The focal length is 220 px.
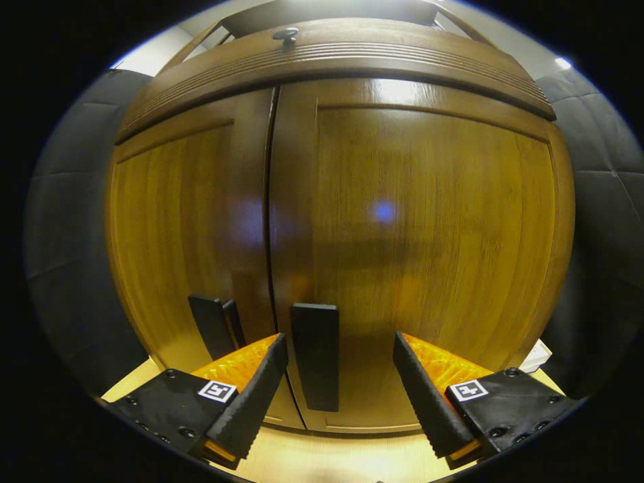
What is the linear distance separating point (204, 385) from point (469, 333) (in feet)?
0.625

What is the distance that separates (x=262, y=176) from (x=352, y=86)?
0.322ft

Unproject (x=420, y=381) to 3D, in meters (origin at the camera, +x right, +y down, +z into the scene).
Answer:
(0.046, 0.077, 0.074)

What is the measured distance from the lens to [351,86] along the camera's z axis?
0.369 ft

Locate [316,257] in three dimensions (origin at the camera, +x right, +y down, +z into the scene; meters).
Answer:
(-0.004, 0.012, 0.142)

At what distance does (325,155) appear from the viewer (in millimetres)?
128

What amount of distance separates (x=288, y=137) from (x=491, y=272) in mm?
182

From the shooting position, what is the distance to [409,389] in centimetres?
8.5

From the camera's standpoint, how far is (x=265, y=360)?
0.337ft

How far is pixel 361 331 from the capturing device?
0.487 feet

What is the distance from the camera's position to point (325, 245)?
0.140m

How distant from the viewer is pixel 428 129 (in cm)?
11.1

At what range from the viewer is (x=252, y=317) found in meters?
0.162

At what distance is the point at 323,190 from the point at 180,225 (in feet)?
0.419

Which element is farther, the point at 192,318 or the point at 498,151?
the point at 192,318

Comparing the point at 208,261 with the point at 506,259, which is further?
the point at 208,261

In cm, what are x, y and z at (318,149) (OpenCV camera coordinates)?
(-0.3, -6.7, 12.8)

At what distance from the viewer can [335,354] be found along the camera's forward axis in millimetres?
132

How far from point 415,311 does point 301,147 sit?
15.2 cm

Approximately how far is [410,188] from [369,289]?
0.266 feet
